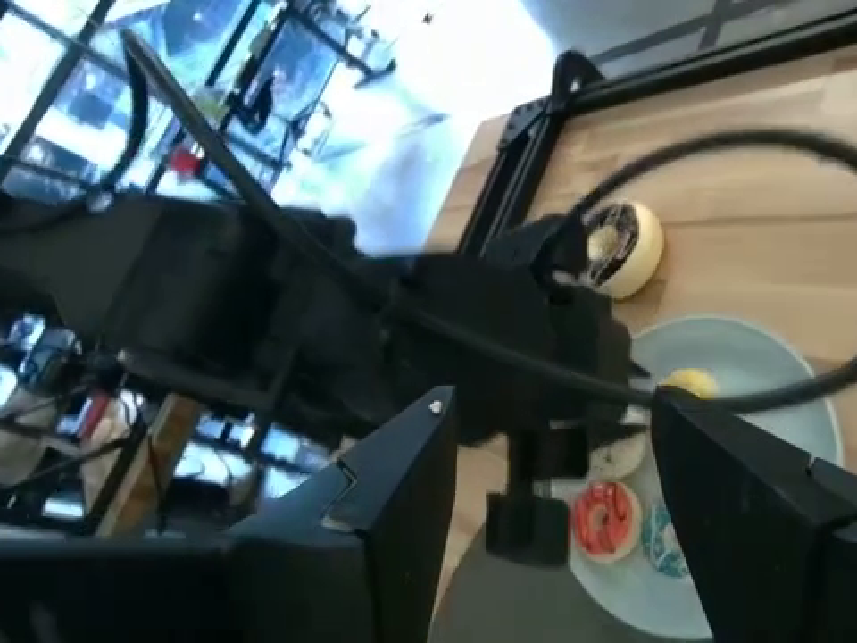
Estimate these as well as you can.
How far above or below the gripper's pointing line is the small donut at column 607, row 517 in the wrist camera image, in m? Just the number. Count up as positive.
Answer: -0.184
How far ahead, along the approach direction, is the small donut at column 607, row 517 from the gripper fingers, in m? Just the number.
Answer: 0.196
How much lateral travel brings the tool tip in line with the small donut at column 607, row 517, in m? Just the number. Use signs: + is right.
Answer: 0.048
